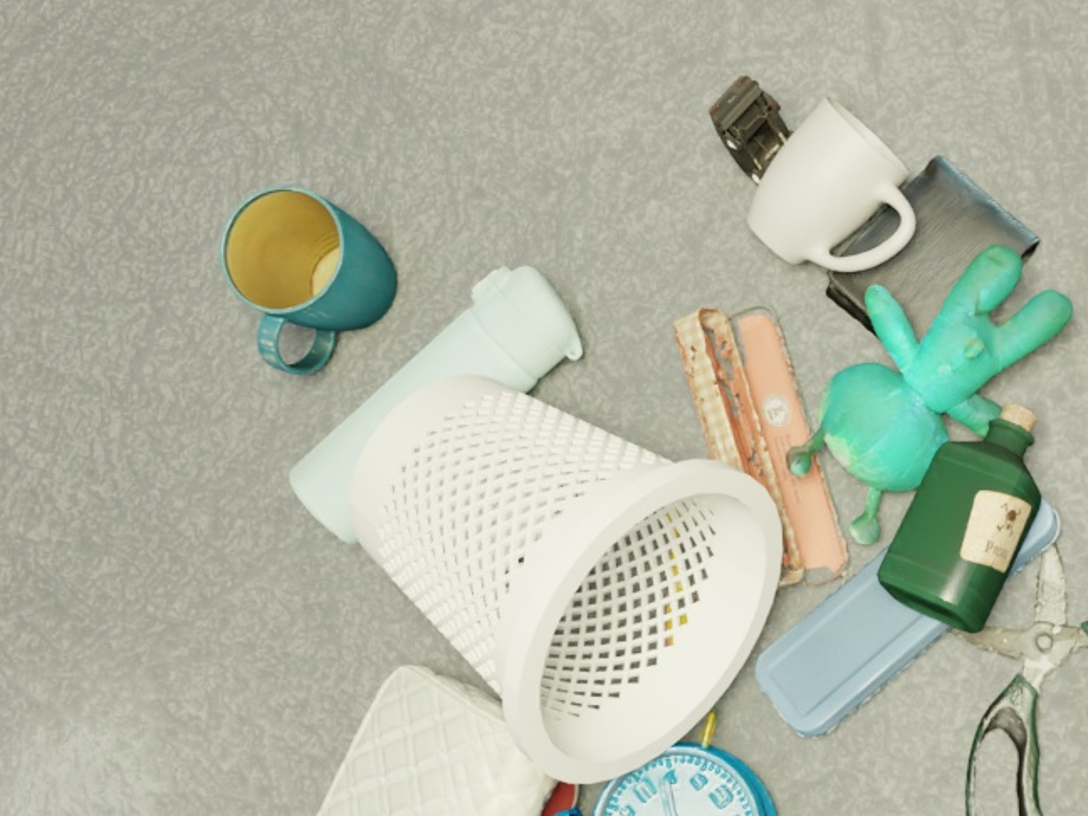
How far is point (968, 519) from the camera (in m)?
0.87
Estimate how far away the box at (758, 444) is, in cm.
96.3
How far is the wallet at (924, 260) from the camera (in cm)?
96.9
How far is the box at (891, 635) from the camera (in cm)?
94.2
